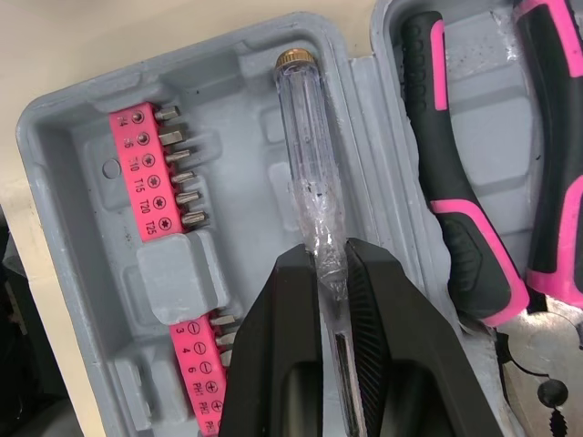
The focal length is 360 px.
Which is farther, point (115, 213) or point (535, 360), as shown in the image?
point (115, 213)

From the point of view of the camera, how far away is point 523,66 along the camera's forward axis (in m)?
0.117

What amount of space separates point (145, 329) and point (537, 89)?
0.168 meters

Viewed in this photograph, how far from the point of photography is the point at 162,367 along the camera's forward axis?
0.137 m

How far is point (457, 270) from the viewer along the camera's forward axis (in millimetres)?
119

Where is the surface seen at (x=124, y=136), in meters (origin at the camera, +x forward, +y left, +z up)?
(0.126, 0.061, 0.030)

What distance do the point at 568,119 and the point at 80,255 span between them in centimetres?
17.3

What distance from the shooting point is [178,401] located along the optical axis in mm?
138

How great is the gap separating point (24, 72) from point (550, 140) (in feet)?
0.662

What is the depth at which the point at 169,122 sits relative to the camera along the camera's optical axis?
130 mm

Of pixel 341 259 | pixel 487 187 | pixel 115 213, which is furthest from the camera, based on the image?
pixel 115 213

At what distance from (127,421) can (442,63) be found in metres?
0.173

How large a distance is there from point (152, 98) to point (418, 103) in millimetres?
91

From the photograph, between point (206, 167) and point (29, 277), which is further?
point (29, 277)

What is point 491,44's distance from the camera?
11.7 centimetres

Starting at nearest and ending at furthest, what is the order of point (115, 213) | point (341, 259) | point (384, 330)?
point (384, 330) → point (341, 259) → point (115, 213)

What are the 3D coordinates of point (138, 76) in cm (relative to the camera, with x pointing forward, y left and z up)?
(12.1, 5.4, 4.9)

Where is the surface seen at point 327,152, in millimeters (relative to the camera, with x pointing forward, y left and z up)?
(107, -10, 20)

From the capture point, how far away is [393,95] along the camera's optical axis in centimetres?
11.4

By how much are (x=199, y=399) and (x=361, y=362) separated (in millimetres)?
83

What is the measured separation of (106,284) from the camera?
13.9 cm

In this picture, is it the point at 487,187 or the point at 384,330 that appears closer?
the point at 384,330

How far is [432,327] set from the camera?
0.065 metres
